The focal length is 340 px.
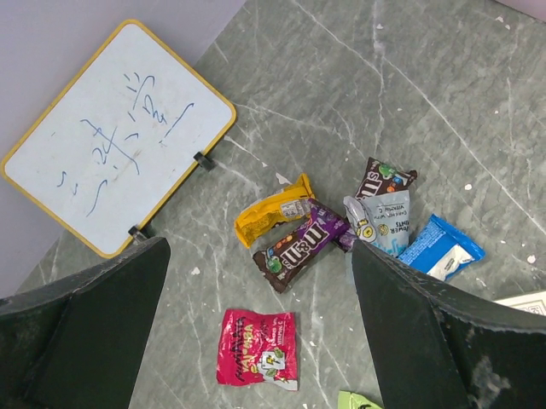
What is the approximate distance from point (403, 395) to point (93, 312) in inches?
3.44

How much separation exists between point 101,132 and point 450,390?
0.526m

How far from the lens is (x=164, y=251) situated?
14.8cm

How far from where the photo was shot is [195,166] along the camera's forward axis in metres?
0.501

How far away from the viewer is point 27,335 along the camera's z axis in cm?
6.6

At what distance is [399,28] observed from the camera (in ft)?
1.523

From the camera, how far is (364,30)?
1.590ft

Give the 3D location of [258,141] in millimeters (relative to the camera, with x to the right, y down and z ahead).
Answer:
(-20, -97, 497)

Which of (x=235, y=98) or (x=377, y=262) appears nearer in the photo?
(x=377, y=262)

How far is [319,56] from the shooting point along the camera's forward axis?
1.641 ft

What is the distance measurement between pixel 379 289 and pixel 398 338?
19 mm

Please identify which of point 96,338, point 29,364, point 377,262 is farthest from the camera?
point 377,262

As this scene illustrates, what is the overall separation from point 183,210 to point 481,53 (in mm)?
455

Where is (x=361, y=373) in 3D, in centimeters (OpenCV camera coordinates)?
(9.7, 18.3, 36.3)

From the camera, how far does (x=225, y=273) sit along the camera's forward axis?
17.99 inches

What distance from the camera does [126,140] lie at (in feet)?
1.600

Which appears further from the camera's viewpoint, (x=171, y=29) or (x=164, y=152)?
(x=171, y=29)
